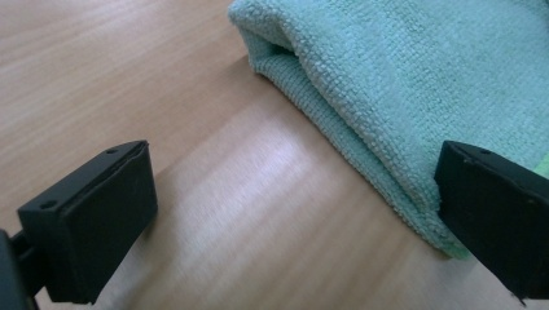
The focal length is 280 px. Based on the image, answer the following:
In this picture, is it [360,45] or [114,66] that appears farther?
[114,66]

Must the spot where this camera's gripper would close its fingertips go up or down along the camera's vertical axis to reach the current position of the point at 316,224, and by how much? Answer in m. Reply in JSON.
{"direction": "down", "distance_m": 0.021}

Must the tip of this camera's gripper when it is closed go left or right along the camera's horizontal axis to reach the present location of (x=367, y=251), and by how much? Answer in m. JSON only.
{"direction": "right", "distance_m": 0.021}

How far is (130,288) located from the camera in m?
0.085

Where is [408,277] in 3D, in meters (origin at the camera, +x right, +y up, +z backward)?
(0.043, -0.039, -0.090)

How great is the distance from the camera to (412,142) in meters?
0.087

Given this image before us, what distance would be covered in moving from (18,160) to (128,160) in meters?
0.060

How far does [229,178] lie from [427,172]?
0.064 m

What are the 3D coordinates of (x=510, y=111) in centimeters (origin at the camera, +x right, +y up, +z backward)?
(8.5, 1.6, -10.0)

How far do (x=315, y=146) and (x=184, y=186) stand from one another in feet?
0.163

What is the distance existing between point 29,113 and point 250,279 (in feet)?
0.342

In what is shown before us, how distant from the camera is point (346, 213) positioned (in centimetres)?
9.7

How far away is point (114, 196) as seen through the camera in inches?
2.61

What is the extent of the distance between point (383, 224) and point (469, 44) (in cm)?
7.6

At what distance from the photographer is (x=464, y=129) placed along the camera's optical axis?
9.5cm

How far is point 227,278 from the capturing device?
8.7 centimetres

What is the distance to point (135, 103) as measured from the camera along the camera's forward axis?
0.362 ft

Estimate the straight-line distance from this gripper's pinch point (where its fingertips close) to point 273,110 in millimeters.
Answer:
22

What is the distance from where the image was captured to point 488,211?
0.067 metres

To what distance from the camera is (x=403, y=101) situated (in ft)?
0.304

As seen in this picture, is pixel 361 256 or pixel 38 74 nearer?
pixel 361 256

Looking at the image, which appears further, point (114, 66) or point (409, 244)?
point (114, 66)

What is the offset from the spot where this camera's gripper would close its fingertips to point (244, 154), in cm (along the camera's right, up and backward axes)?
(-2.1, 0.2, 0.8)

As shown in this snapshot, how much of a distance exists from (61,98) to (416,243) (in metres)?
0.142

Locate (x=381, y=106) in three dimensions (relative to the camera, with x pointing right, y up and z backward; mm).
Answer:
(33, 15, -87)
